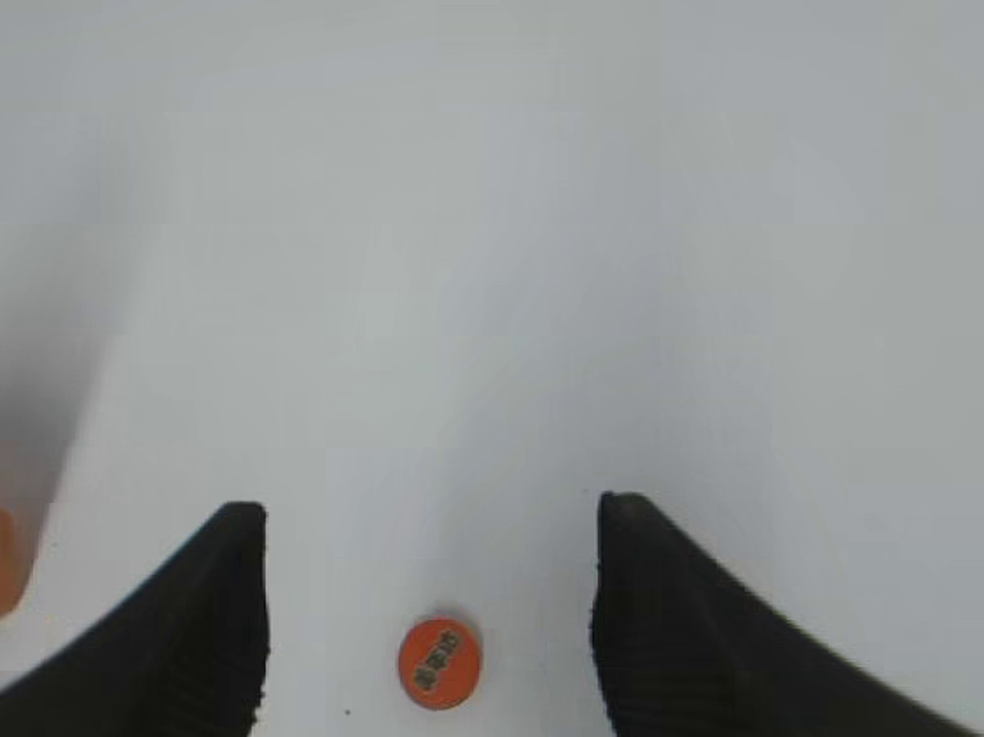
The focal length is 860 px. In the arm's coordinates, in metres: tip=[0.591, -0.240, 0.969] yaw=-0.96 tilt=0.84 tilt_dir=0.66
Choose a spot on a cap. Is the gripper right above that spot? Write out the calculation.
Cap: pixel (437, 661)
Going straight down, the gripper lands at: (457, 682)
Offset right in the picture: about -0.006 m
Offset up in the picture: about 0.007 m
Picture right, in the arm's axes = (cos(yaw), sin(yaw)) = (cos(-0.96), sin(-0.96)) = (0.574, -0.819)
Picture up, in the arm's axes = (-sin(yaw), cos(yaw)) = (0.819, 0.574)
Move = offset right * picture right + offset up * picture up = -0.006 * (0.574, -0.819) + 0.007 * (0.819, 0.574) = (0.002, 0.009) m
New position = tip + move = (0.591, -0.240) + (0.002, 0.009) = (0.593, -0.231) m
Length of the move = sqrt(0.002^2 + 0.009^2) = 0.009 m
Lined up (within 0.02 m)? 0.009 < 0.02, so yes
